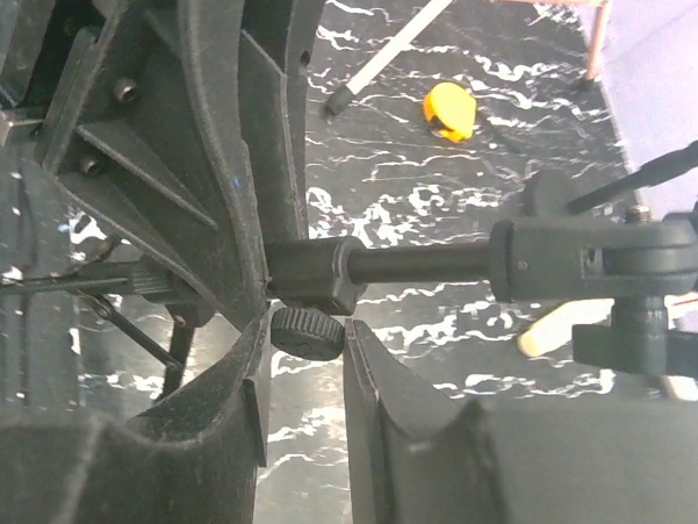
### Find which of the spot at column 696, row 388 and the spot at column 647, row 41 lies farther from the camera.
spot at column 647, row 41

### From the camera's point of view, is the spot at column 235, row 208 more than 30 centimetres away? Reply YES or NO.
NO

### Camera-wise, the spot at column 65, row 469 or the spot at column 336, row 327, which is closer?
spot at column 65, row 469

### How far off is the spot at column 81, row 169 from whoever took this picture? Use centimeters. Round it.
15

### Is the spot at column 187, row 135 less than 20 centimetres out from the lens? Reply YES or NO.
YES

